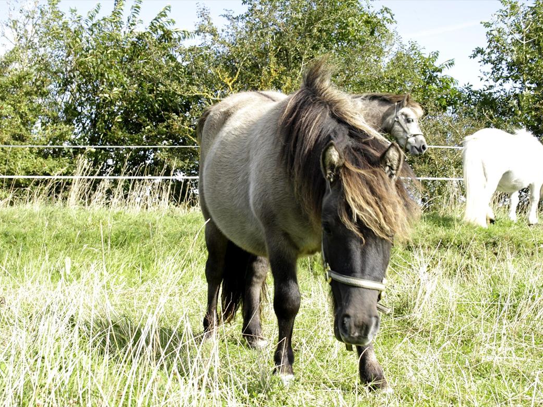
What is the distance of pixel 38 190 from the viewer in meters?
11.3

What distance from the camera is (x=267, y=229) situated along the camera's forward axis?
3.44m

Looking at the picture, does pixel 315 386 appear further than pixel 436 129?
No

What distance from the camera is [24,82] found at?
13.1m

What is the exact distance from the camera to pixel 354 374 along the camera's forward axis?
3372 mm

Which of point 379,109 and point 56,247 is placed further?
point 379,109

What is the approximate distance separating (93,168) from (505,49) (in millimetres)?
10277

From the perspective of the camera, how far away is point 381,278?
269cm

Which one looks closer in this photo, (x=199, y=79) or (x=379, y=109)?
(x=379, y=109)

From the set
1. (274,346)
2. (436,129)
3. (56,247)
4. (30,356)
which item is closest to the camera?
(30,356)

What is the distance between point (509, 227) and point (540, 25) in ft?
24.4

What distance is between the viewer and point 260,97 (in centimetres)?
502

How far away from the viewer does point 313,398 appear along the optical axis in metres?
3.02

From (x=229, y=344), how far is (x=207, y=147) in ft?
6.00

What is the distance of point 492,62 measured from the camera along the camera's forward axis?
14.0 m

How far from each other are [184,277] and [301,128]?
9.79 feet

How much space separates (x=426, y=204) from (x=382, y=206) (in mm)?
8306

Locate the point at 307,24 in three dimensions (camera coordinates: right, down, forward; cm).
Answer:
(85, -426, 1295)

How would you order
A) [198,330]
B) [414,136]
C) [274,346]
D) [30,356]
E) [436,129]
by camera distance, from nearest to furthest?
[30,356]
[274,346]
[198,330]
[414,136]
[436,129]

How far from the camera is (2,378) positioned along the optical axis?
8.69 ft

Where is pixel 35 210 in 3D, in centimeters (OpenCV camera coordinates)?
(-368, 11, 858)

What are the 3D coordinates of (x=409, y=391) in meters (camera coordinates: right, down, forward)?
(0.79, 1.08, 3.12)

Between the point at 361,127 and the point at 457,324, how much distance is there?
2000 mm
